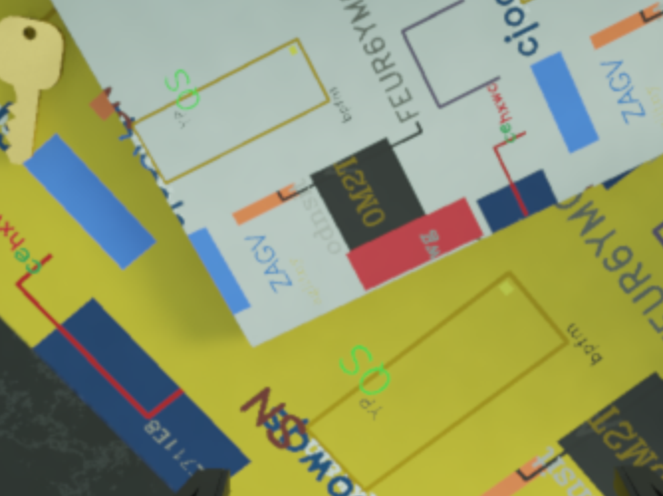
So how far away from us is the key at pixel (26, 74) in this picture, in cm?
The distance between the lens and the key at pixel (26, 74) is 28.7 centimeters.

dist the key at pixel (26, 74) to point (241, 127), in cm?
The 3D distance between the key at pixel (26, 74) and point (241, 127) comes to 6.4 centimeters.

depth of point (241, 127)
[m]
The z-distance from the camera to point (241, 127) is 0.282 meters.

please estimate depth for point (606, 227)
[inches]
From the viewpoint of this photo, point (606, 227) is 11.6 inches away.

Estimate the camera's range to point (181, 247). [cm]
The estimated depth of point (181, 247) from the camera is 30.4 centimeters.

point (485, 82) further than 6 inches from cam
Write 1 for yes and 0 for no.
1

